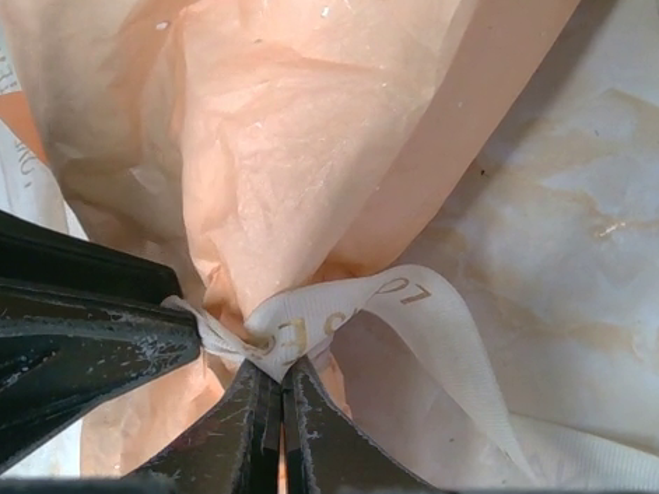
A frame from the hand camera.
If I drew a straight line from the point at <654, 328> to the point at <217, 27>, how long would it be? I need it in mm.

128 millimeters

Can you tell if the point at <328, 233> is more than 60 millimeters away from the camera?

yes

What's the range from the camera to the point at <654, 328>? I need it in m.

0.157 meters

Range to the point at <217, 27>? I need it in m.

0.124 meters

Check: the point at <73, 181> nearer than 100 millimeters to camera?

no

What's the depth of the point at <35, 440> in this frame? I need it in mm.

137 millimeters

